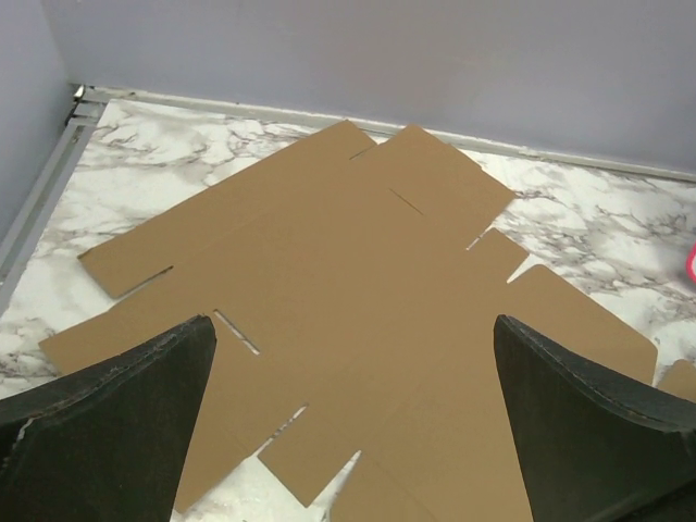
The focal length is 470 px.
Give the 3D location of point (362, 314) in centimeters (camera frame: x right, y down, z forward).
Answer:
(1.5, 5.3, 46.2)

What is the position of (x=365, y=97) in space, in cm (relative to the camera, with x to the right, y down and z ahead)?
(2.5, -22.0, 63.5)

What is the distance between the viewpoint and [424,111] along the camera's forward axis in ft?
2.132

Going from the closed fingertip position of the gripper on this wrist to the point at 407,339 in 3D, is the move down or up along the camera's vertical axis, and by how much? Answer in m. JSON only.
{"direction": "down", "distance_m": 0.056}

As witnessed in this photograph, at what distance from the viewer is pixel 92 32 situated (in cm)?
56.9

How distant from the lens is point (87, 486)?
0.280 feet

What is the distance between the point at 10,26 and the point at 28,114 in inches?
3.38

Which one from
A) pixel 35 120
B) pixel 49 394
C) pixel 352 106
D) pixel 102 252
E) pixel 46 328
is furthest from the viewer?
pixel 352 106

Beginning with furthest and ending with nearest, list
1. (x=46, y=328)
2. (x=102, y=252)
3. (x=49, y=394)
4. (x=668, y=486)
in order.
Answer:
(x=102, y=252)
(x=46, y=328)
(x=49, y=394)
(x=668, y=486)

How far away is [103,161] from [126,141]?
0.129 feet

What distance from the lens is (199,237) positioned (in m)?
0.487

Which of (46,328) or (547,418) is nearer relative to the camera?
(547,418)

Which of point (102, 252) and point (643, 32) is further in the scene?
point (643, 32)

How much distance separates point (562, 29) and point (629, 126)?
0.205 metres

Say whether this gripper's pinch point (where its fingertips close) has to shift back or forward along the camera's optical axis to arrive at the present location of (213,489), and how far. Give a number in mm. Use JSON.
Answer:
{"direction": "forward", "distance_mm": 201}

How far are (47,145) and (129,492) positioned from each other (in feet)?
1.889

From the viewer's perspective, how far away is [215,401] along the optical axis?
1.277 feet

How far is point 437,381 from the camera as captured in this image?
1.414 ft

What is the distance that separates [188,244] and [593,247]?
0.479 meters

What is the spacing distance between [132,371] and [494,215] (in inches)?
21.08

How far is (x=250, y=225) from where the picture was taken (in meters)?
0.507

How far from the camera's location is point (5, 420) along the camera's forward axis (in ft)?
0.237

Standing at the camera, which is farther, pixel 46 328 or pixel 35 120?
pixel 35 120

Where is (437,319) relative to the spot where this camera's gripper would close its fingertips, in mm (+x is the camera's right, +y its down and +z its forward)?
(90, 38, 323)

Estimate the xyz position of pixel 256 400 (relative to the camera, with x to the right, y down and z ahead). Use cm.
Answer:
(-7.6, 11.6, 39.5)

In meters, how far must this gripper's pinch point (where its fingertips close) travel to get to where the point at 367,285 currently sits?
0.336

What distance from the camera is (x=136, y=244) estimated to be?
0.469 metres
